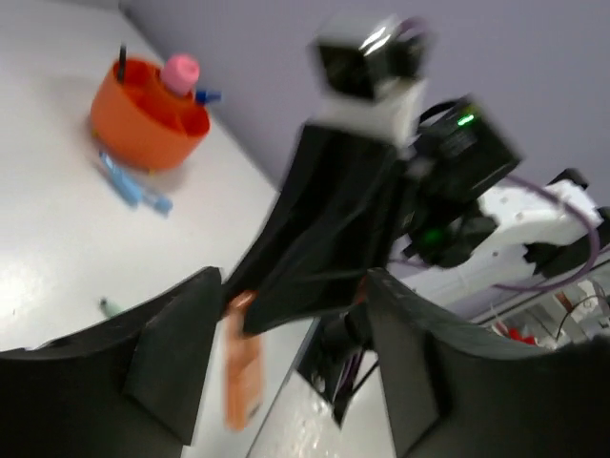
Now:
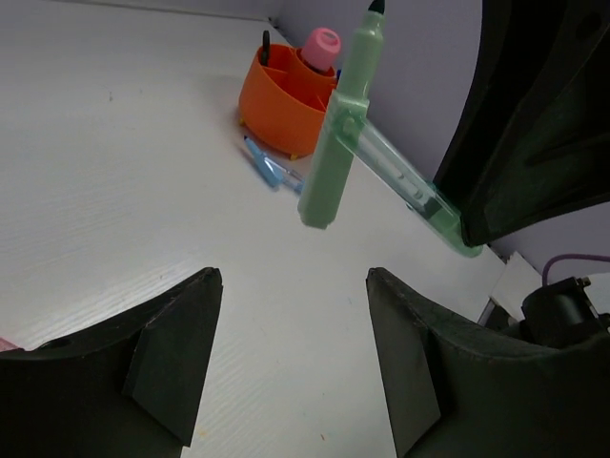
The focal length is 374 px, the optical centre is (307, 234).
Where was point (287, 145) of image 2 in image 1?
[145, 161]
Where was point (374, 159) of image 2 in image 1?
moved
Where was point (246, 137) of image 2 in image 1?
[101, 152]
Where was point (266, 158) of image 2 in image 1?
[124, 177]
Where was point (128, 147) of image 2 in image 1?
out of view
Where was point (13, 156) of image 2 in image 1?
out of view
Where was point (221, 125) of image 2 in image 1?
[71, 136]
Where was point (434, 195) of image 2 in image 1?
moved
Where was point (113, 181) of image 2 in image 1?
out of view
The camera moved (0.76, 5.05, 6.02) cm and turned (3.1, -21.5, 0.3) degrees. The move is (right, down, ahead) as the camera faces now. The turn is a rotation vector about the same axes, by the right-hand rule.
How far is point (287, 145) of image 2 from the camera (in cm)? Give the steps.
Same point in image 1: (145, 161)
Lens distortion: small
Corrected for the turn = (145, 161) rotated by (-3.1, 21.5, -0.3) degrees = (295, 188)
Parallax in y = 188 − 145 = 43 px
Pixels from centre = 188 − 234 = -46 px
Depth = (focal length × move down − pixels from centre × move ahead) / parallax = (374 × 5.05 − (-46) × 6.02) / 43 = (1888.7 − (-276.92)) / 43 = 2165.62 / 43 = 50.4 cm
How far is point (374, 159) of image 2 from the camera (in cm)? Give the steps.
Same point in image 1: it moved, so can't triangulate
Estimated depth ≈ 12.6 cm
